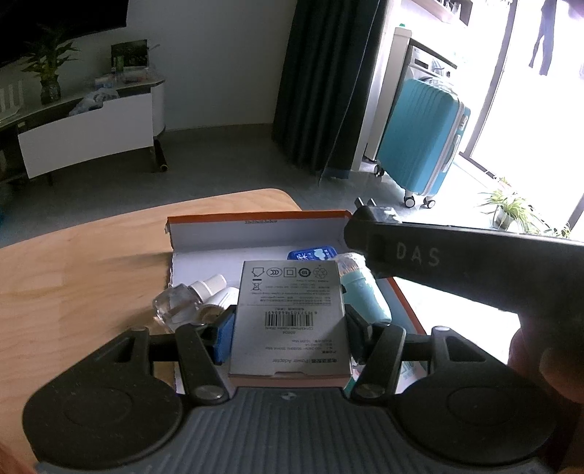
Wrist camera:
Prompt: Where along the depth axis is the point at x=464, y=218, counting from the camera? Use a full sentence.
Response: The point at x=464, y=218 sits 1344 mm from the camera.

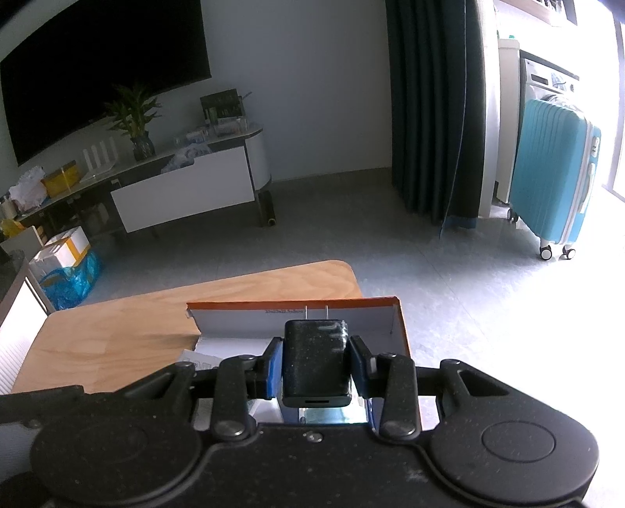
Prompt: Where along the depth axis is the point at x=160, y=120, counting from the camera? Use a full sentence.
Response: The point at x=160, y=120 sits 1157 mm from the camera.

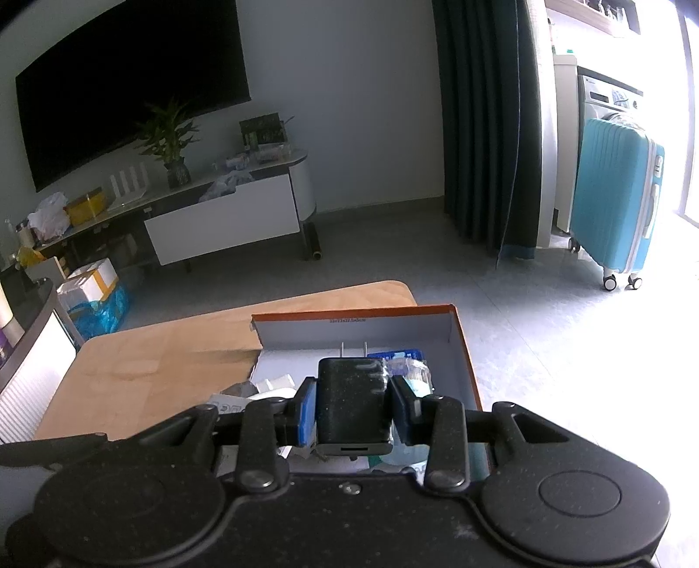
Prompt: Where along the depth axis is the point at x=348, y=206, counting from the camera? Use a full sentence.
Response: The point at x=348, y=206 sits 1581 mm from the camera.

